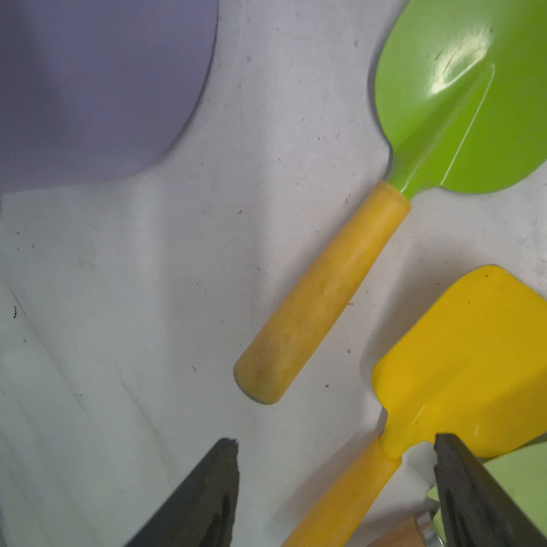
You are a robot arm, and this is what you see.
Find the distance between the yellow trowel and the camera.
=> 0.131 metres
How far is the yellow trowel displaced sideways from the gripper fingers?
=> right 0.076 metres
